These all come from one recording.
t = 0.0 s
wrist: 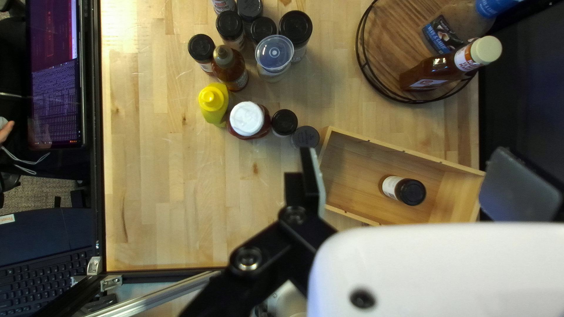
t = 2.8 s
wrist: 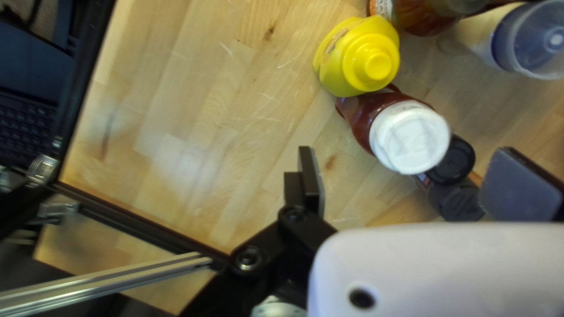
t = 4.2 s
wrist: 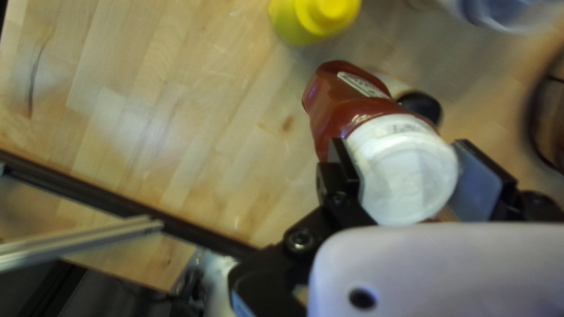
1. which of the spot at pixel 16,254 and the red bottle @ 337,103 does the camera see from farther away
the spot at pixel 16,254
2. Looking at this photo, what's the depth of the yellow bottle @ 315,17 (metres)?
0.186m
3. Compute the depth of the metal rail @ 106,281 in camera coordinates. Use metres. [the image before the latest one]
0.333m
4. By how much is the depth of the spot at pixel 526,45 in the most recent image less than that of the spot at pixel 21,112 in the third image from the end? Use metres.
0.466m
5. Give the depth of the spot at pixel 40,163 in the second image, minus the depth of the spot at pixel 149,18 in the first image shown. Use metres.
-0.218m
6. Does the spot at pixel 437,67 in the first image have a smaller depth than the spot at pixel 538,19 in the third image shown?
no
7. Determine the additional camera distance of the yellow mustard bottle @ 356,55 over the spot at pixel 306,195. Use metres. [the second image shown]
0.093m
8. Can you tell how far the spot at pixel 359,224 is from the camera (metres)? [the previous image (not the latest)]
0.426m
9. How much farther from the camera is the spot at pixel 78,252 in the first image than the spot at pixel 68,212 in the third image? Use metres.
0.379m
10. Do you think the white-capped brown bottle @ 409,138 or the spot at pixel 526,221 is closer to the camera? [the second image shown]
the spot at pixel 526,221
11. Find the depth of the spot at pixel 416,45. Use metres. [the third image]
0.338m
